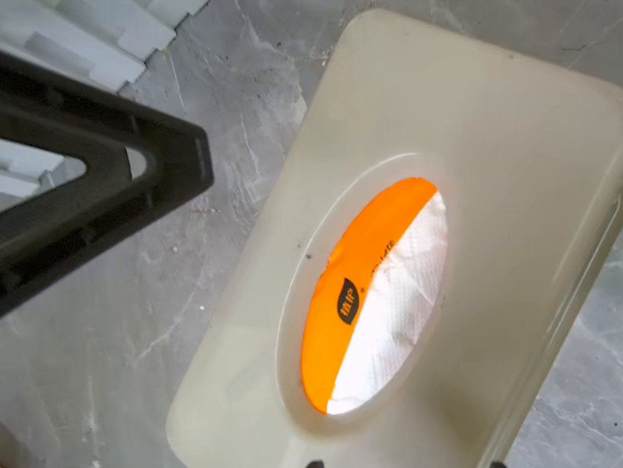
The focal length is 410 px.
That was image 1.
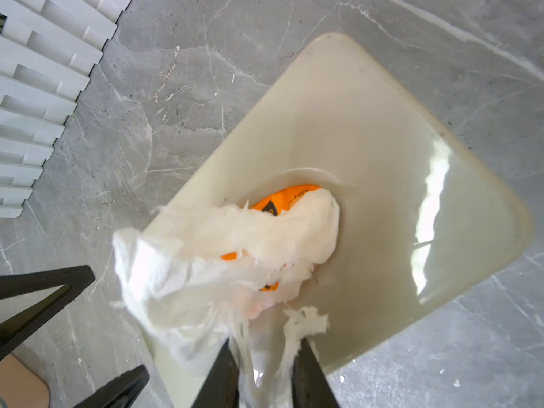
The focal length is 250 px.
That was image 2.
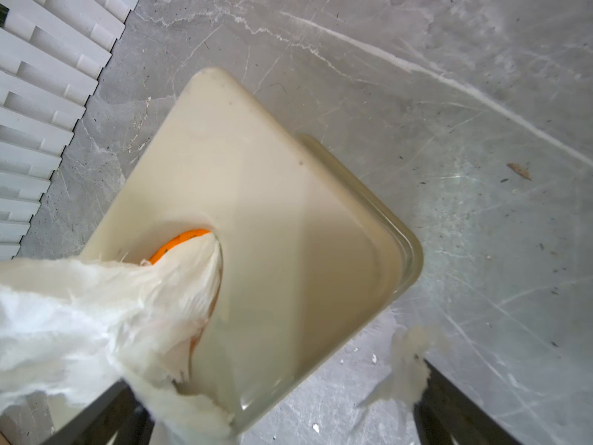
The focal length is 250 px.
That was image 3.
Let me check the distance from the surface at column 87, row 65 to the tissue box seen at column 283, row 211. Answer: roughly 14.9in
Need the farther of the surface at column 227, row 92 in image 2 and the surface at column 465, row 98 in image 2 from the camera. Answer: the surface at column 227, row 92 in image 2
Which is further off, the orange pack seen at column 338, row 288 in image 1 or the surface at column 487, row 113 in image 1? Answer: the orange pack seen at column 338, row 288 in image 1
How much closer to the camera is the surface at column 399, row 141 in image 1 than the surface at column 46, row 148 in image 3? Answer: 6.6in
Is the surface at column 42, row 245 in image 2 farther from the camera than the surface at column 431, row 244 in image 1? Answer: yes
